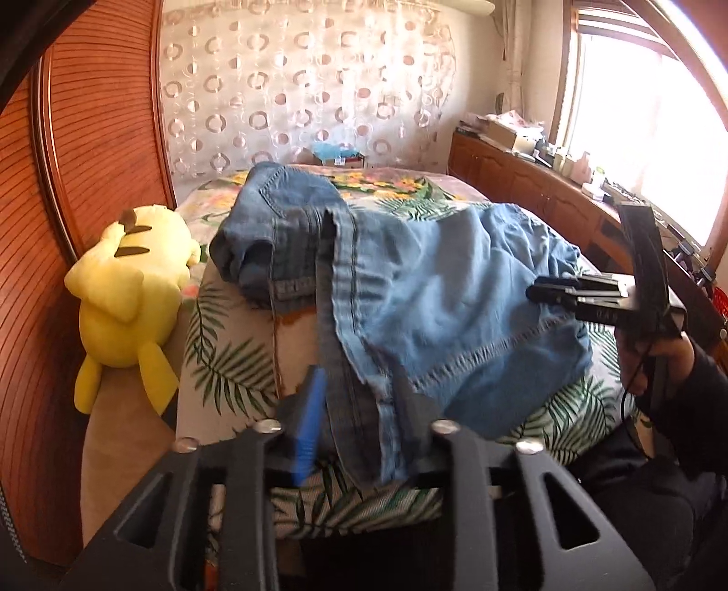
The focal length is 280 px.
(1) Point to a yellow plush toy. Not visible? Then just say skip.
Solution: <132, 296>
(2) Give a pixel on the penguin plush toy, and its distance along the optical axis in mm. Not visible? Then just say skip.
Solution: skip
